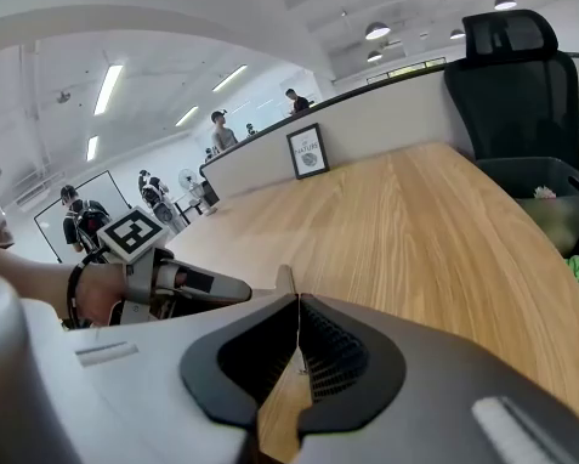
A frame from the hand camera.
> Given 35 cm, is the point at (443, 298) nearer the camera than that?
Yep.
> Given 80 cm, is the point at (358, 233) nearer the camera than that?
Yep.
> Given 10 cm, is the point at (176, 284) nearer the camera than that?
Nope.
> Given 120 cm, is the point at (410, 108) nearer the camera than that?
Yep.
